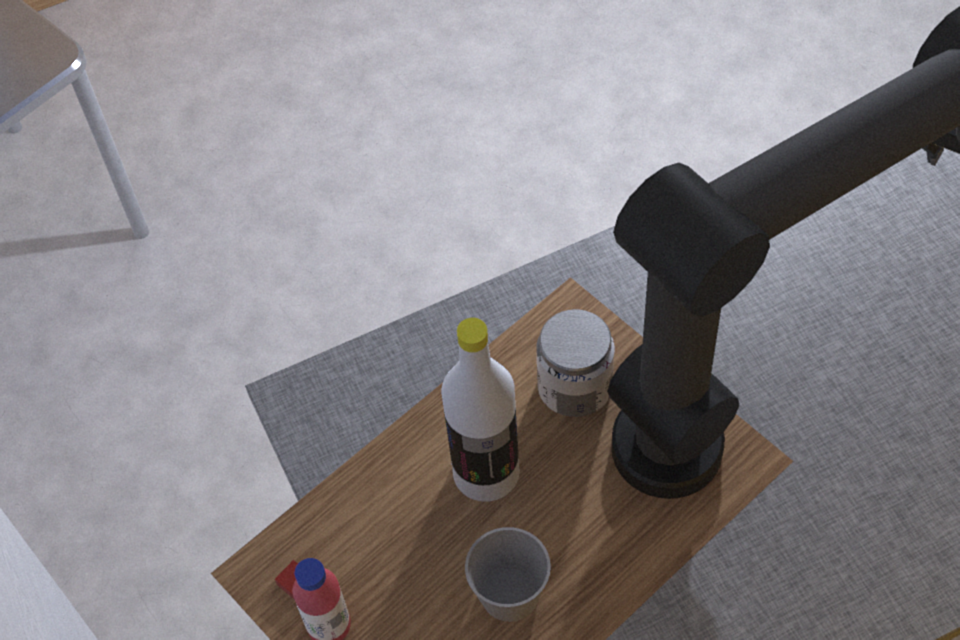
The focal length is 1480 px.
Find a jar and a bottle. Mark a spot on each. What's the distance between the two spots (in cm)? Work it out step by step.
Jar: at (574, 363), depth ≈ 163.9 cm
Bottle: at (320, 601), depth ≈ 149.8 cm
Difference across the image ≈ 35.6 cm
Depth difference = 163.9 − 149.8 = 14.1 cm
Total distance = √(difference across the image² + depth difference²) = √(35.6² + 14.1²) = 38.3 cm
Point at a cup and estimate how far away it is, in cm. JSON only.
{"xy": [508, 572], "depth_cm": 161.8}
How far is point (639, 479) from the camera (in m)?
1.64
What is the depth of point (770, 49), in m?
2.85
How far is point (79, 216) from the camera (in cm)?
271.3
